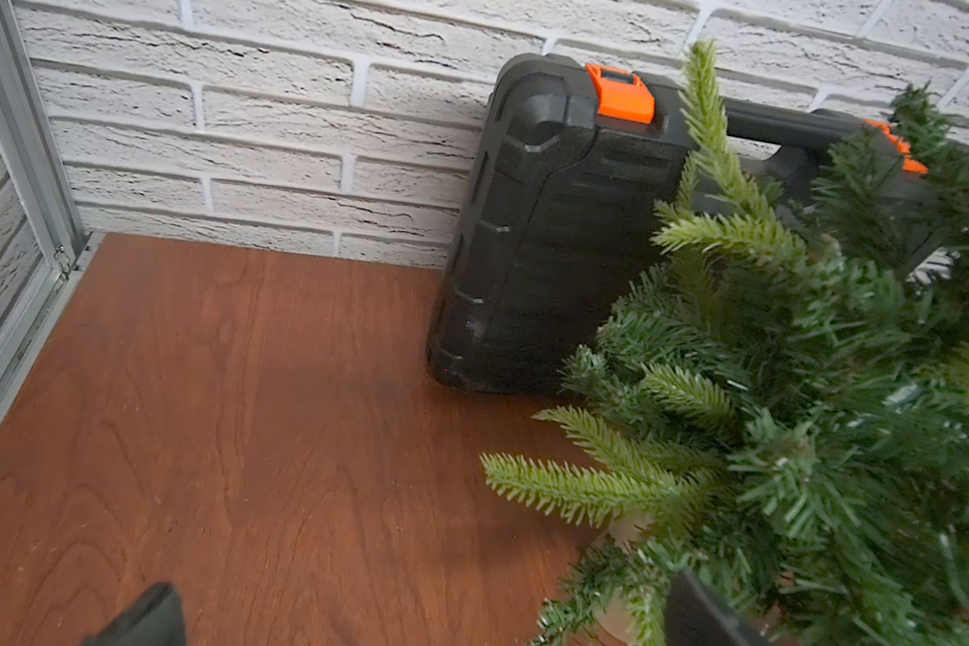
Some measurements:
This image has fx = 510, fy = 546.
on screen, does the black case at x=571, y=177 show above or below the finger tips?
above

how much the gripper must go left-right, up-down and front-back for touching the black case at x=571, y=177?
3.6 inches right, 0.4 inches up and 10.2 inches forward

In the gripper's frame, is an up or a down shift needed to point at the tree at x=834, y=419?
down

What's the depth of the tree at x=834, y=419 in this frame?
8.7 inches

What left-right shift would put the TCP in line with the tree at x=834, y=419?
7.0 inches right

